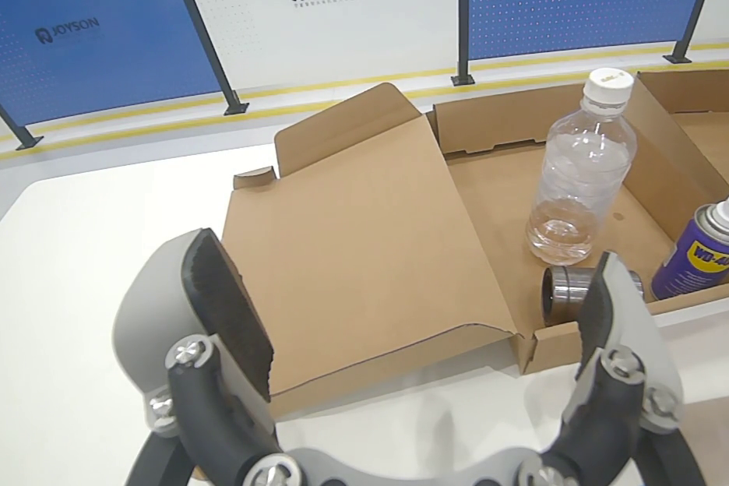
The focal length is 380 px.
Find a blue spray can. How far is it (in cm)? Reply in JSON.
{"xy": [720, 230], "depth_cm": 26.4}
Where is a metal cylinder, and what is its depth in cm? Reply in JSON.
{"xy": [564, 285], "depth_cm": 29.8}
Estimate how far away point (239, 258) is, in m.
0.40
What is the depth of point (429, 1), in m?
2.01
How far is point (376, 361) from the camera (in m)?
0.26
